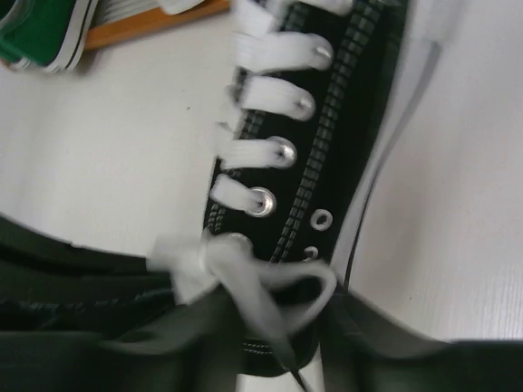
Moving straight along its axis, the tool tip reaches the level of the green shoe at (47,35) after 349 mm.
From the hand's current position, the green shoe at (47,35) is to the left.
